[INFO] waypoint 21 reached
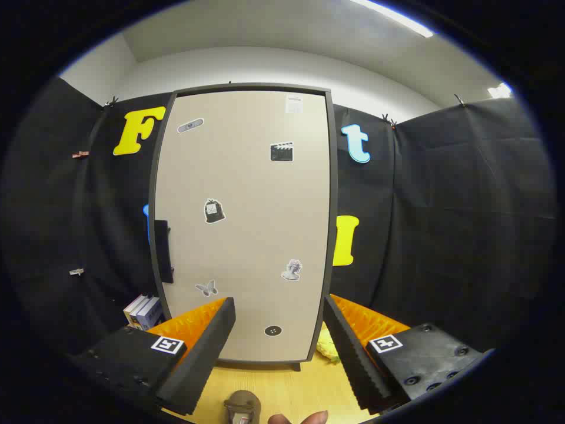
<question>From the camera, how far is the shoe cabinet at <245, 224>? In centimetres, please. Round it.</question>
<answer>34 cm</answer>
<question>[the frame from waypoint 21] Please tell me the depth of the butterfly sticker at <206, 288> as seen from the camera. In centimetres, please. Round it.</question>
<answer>33 cm</answer>
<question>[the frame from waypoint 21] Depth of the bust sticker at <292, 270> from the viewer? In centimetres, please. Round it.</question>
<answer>35 cm</answer>
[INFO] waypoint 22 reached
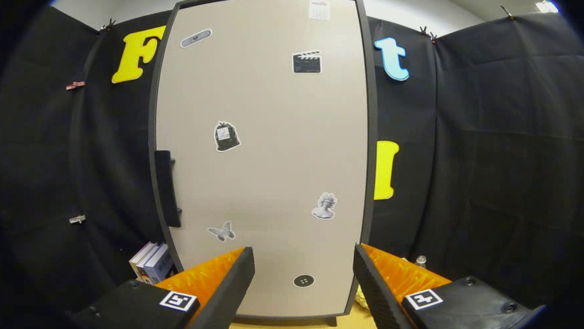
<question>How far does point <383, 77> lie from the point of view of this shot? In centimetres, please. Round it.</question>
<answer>77 cm</answer>
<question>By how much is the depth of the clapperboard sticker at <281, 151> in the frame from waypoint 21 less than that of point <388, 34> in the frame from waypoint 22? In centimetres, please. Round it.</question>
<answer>39 cm</answer>
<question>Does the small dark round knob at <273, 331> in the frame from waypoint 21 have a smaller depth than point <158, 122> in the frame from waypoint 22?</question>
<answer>no</answer>
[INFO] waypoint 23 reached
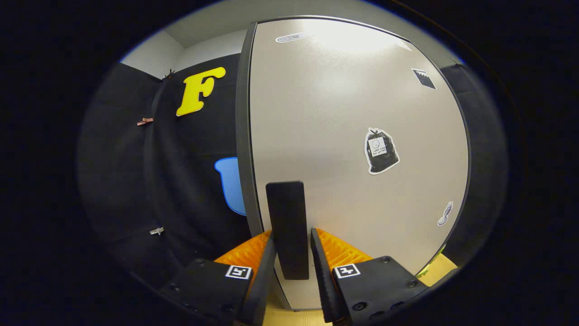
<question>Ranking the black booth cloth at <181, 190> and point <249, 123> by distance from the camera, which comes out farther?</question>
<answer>the black booth cloth at <181, 190></answer>
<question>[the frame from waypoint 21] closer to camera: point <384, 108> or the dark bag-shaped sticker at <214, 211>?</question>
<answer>the dark bag-shaped sticker at <214, 211></answer>
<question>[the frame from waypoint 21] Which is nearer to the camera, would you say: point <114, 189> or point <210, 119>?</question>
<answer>point <210, 119></answer>
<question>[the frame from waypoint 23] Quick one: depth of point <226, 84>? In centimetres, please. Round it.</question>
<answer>59 cm</answer>
